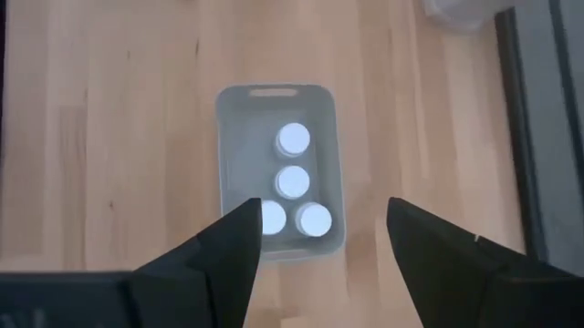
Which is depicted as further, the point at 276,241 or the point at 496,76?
the point at 496,76

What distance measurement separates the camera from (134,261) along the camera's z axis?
14.37 inches

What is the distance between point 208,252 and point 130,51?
41.6 cm

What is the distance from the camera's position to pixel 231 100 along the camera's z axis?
0.398 metres

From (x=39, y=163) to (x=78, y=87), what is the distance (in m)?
0.106

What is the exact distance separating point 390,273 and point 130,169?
38.1 cm

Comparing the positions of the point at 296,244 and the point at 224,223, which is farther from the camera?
the point at 296,244

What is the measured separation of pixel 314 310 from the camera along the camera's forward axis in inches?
15.61

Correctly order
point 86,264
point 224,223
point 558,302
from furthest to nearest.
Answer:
point 86,264, point 224,223, point 558,302

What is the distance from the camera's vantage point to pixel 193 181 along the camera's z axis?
1.265 ft

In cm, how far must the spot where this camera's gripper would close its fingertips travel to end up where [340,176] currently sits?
30.2

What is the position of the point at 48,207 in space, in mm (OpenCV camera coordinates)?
(-296, 53, 355)

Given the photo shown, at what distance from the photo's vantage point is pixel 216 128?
15.61 inches

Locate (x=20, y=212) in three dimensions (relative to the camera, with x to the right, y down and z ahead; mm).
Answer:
(-325, 59, 350)

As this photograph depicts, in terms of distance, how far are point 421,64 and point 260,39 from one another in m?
0.249

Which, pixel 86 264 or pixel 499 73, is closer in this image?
pixel 86 264

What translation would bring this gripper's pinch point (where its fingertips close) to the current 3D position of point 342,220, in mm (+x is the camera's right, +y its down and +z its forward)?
(48, 47, 228)

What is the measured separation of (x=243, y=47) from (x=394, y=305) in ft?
1.387

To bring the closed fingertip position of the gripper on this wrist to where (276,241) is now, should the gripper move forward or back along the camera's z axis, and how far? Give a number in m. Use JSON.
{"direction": "forward", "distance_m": 0.268}

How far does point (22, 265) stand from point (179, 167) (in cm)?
21.1

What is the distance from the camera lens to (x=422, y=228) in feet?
0.262

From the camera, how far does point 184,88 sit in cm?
39.4

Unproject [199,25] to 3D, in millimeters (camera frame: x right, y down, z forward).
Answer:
(-128, -193, 406)

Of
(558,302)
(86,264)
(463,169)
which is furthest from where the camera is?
(463,169)

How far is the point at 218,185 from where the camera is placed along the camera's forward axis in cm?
39.1

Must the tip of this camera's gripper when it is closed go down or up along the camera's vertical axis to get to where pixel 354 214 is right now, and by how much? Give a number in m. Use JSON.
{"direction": "down", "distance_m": 0.053}

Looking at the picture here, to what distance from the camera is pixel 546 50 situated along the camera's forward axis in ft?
1.566
